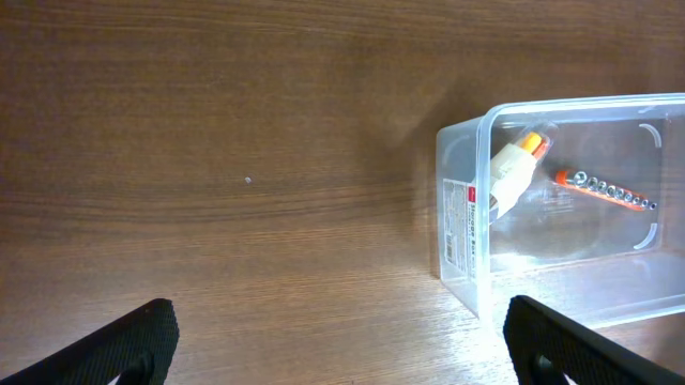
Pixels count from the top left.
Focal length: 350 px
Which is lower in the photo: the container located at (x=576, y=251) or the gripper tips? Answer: the gripper tips
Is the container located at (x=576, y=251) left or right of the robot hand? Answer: right
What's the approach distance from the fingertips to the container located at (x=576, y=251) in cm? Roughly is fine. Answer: approx. 25 cm
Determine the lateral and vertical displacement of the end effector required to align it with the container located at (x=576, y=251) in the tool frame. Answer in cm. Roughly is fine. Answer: 27 cm to the right, then 16 cm down
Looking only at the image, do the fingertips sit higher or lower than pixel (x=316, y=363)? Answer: higher
